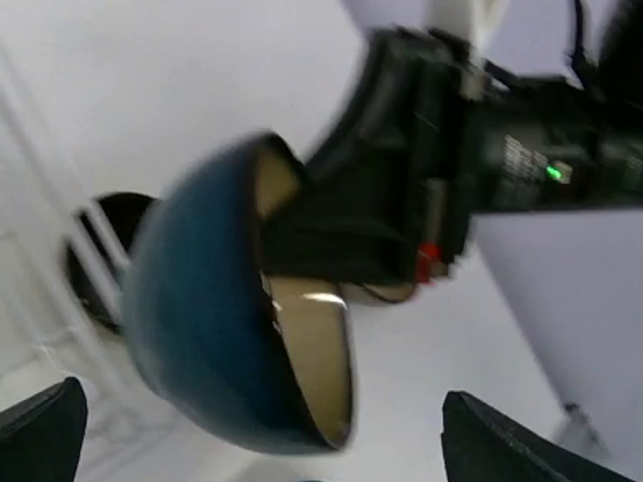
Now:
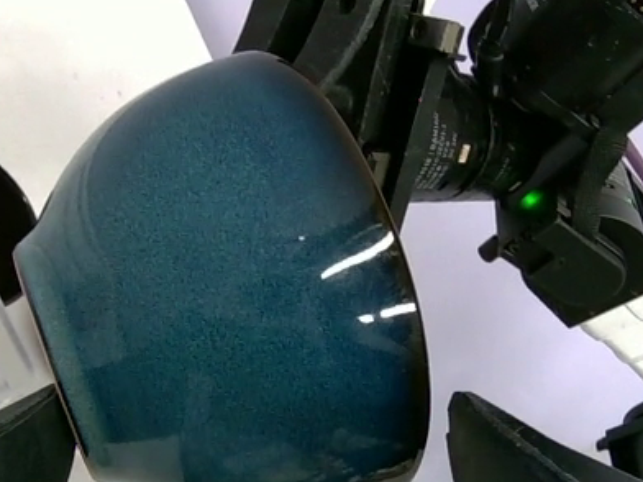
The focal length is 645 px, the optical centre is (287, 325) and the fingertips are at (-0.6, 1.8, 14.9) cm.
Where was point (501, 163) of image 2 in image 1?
[630, 167]
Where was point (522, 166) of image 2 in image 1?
out of view
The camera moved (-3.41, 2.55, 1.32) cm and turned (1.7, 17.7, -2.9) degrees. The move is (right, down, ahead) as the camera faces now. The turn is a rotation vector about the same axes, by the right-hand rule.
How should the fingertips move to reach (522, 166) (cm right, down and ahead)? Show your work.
Same point in image 1: out of view, so can't triangulate
Depth by eye ≈ 28.6 cm
Right of the camera = (x - centre x) · depth / focal length = (522 - 287) · 28.6 / 645 = 10.4 cm
Down from the camera = (y - centre y) · depth / focal length = (166 - 325) · 28.6 / 645 = -7.1 cm
Offset = (right, down, depth) - fingertips = (10.4, -7.1, 28.6) - (-0.6, 1.8, 14.9) = (11.0, -8.9, 13.7) cm
Would the fingertips close on that exact spot? no
